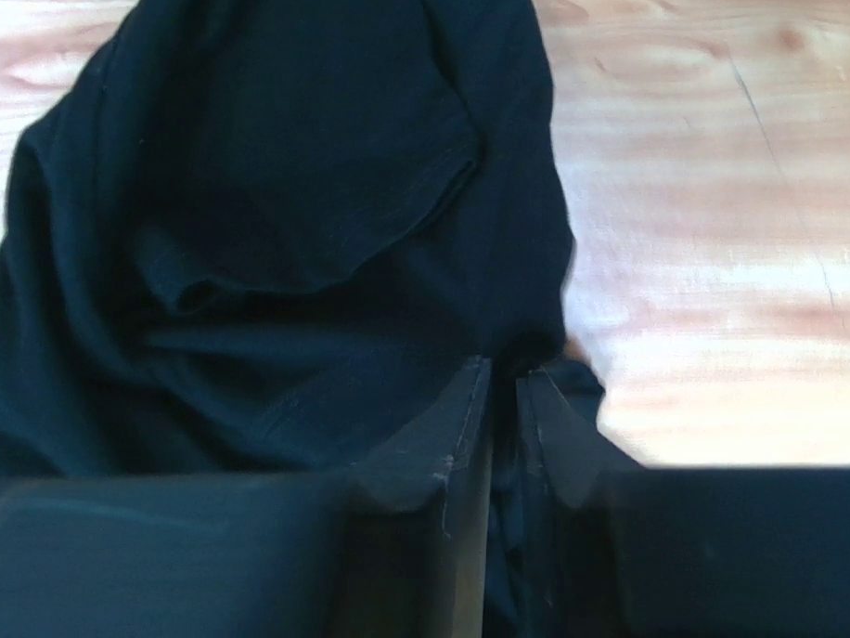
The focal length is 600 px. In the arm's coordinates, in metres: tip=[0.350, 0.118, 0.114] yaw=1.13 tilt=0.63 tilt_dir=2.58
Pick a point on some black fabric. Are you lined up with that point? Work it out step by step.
Black fabric: at (287, 230)
Where the gripper would land if lowered vertically: (484, 291)
Gap right in the picture: about -0.074 m
Gap up in the picture: about 0.025 m
Picture right, in the arm's axes = (cos(yaw), sin(yaw)) = (cos(1.13), sin(1.13)) = (0.427, 0.904)
Picture up, in the arm's axes = (-sin(yaw), cos(yaw)) = (-0.904, 0.427)
Move = gap right * picture right + gap up * picture up = -0.074 * (0.427, 0.904) + 0.025 * (-0.904, 0.427) = (-0.054, -0.056) m
Goal = tip + move = (0.350, 0.118) + (-0.054, -0.056) = (0.296, 0.062) m
Length of the move = sqrt((-0.054)^2 + (-0.056)^2) = 0.078 m
Lined up (within 0.02 m)? 0.078 >= 0.02, so no
